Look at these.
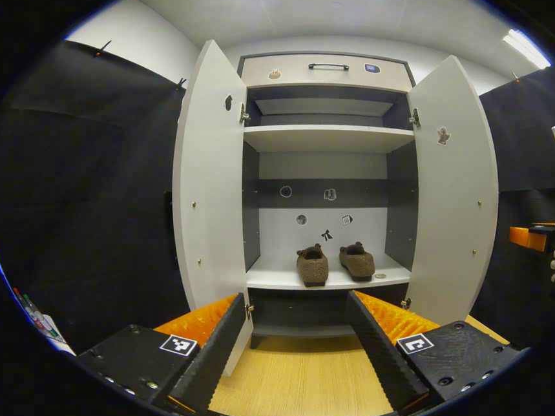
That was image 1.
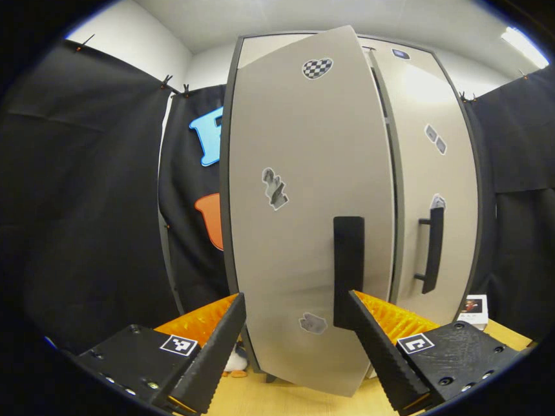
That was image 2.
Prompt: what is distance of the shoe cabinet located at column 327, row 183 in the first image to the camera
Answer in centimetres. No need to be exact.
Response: It's roughly 73cm from the lens.

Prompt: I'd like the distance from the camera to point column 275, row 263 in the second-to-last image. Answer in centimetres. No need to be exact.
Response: Approximately 67cm.

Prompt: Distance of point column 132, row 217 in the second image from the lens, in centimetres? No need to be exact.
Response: Roughly 73cm from the viewpoint.

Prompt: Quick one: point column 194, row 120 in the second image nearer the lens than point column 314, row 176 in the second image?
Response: no

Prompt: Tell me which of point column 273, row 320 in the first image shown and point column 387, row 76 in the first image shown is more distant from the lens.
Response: Point column 273, row 320 in the first image shown, it's more distant.

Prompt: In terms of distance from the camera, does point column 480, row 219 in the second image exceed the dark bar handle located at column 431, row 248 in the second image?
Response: yes

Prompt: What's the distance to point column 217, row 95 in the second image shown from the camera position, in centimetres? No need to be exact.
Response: Its depth is about 92cm.

